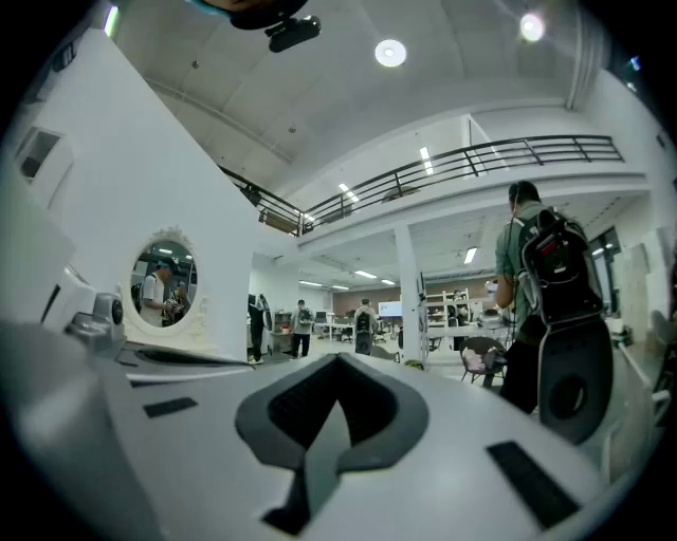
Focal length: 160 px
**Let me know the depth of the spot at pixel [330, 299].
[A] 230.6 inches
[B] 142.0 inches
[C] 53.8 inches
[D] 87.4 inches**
A

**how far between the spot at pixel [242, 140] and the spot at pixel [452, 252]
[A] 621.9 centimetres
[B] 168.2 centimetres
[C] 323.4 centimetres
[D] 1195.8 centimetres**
A

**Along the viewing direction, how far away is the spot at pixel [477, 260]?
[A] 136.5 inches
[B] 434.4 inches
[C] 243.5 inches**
A

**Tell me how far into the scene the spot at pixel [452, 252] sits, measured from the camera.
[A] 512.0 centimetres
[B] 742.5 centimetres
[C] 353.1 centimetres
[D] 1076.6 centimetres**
C

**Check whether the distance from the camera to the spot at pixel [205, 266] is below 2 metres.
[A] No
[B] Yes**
B

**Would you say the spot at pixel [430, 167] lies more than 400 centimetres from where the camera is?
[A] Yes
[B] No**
B

